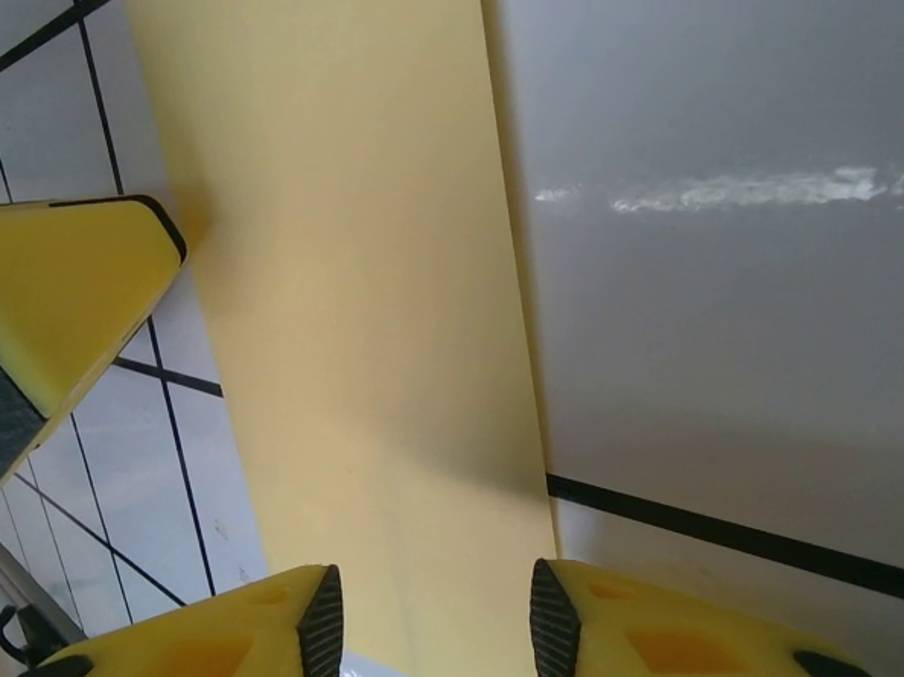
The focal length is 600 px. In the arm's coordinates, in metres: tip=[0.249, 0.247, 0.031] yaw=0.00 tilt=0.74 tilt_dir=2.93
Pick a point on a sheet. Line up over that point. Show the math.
Sheet: at (349, 274)
Going straight down, the gripper lands at: (512, 536)
Error right in the picture ≈ -0.037 m
Error up in the picture ≈ 0.043 m
Picture right, in the arm's axes = (cos(yaw), sin(yaw)) = (cos(0.00), sin(0.00)) = (1.000, 0.000)
Picture up, in the arm's axes = (-sin(yaw), cos(yaw)) = (0.000, 1.000)
Move = error right · picture right + error up · picture up = -0.037 · (1.000, 0.000) + 0.043 · (0.000, 1.000) = (-0.037, 0.043) m
Goal = tip + move = (0.249, 0.247) + (-0.037, 0.043) = (0.212, 0.290) m
Distance to move = √((-0.037)² + 0.043²) = 0.057 m
Lined up already (within 0.02 m)? 0.057 ≥ 0.02, so no
